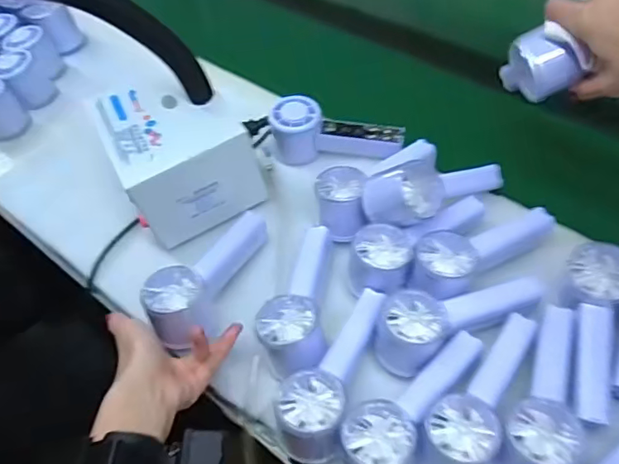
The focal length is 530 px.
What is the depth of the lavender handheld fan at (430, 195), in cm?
51.9
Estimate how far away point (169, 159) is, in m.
0.520
